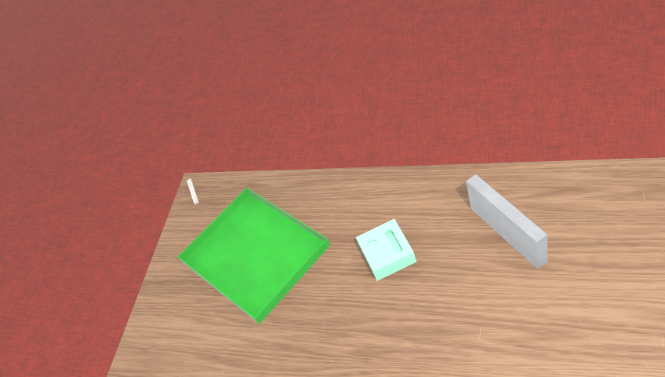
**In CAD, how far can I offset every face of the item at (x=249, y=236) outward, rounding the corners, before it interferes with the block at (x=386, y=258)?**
5.5 cm

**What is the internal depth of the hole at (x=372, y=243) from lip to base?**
0.4 cm

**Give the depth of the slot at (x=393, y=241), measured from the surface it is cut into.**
1.1 cm

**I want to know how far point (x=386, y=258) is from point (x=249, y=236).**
28.4 cm

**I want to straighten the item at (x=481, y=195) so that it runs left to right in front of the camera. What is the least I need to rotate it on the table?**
57 deg

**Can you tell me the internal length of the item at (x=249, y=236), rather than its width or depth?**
21.8 cm

